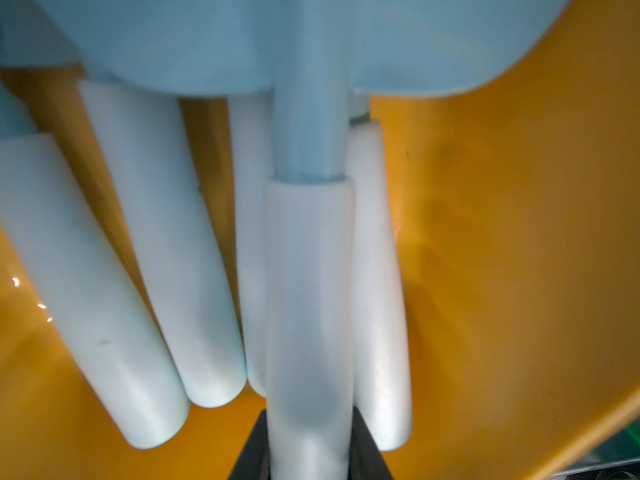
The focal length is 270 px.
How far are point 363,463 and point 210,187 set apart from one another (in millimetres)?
82

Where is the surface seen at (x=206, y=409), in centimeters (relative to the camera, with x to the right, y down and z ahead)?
(-5.7, 8.0, 12.9)

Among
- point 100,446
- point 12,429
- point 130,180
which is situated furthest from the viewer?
point 100,446

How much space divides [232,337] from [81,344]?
4.6 cm

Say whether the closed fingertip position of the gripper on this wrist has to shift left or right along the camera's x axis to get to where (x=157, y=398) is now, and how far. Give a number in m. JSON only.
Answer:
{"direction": "left", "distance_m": 0.057}

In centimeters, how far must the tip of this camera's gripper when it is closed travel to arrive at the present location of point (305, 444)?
2.7

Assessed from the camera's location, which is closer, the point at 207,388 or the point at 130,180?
the point at 130,180

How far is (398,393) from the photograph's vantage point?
3.45 inches

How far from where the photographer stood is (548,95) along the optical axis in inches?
2.00

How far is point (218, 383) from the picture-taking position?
0.10m

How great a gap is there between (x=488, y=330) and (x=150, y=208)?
8.8cm

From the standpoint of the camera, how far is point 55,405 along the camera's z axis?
0.320ft

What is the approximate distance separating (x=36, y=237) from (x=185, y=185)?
4.2 cm

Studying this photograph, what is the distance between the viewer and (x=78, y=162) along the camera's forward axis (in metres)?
0.07

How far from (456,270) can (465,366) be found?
0.086 ft

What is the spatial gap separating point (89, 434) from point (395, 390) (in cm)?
12.6

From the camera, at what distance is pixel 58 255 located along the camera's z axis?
0.07 meters

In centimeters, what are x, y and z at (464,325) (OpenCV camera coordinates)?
(4.1, 2.3, 7.7)

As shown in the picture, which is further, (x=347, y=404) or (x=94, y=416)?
(x=94, y=416)

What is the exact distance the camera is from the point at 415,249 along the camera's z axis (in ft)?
0.32

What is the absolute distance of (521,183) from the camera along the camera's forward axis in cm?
5.6

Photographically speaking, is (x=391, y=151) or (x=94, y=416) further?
(x=94, y=416)

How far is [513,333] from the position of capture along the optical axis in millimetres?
61

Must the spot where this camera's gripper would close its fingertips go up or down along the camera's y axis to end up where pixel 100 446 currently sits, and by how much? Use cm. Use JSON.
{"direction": "down", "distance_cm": 2.7}

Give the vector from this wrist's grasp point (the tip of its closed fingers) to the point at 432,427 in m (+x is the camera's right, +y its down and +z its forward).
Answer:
(0.044, 0.008, 0.002)

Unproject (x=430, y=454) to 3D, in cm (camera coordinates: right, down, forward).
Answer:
(4.0, 7.2, 9.5)

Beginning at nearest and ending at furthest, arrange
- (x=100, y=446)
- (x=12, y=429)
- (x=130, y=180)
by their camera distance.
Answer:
1. (x=130, y=180)
2. (x=12, y=429)
3. (x=100, y=446)
